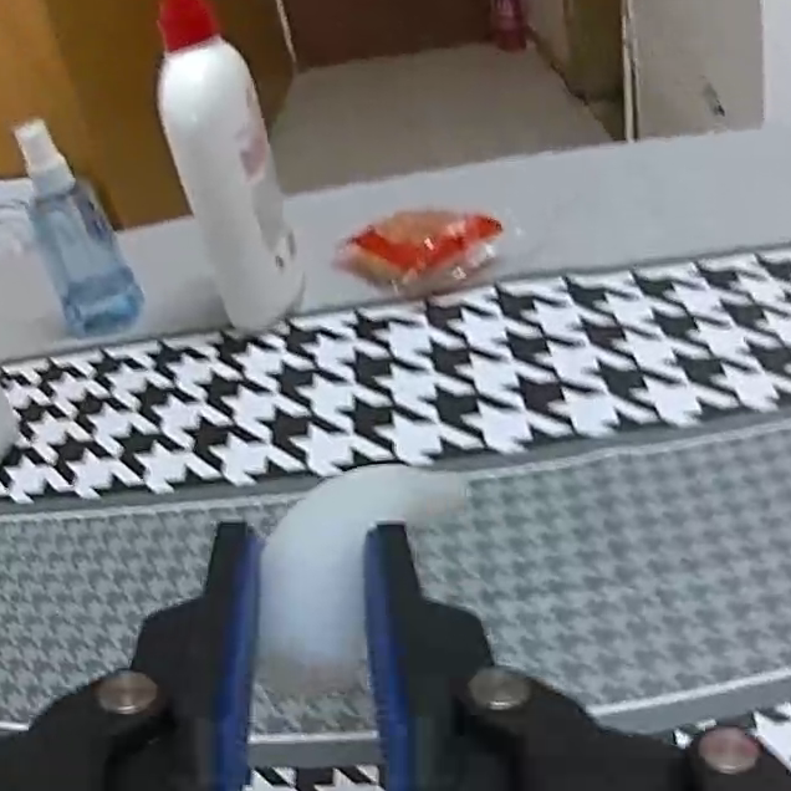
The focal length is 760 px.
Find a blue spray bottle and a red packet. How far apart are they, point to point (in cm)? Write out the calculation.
Blue spray bottle: at (76, 248), depth ≈ 41.5 cm
Red packet: at (419, 248), depth ≈ 38.9 cm
Offset in the image plane ≈ 18.8 cm
Depth offset = 41.5 - 38.9 = 2.6 cm
Total distance = √(offset in the image plane² + depth offset²) = √(18.8² + 2.6²) = 19.0 cm
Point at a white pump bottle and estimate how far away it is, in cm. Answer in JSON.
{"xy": [228, 172], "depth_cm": 35.0}
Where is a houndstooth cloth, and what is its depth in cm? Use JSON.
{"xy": [744, 348], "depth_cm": 29.7}
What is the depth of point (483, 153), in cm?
243.8
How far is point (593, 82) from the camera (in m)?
2.619
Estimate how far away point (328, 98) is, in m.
3.302
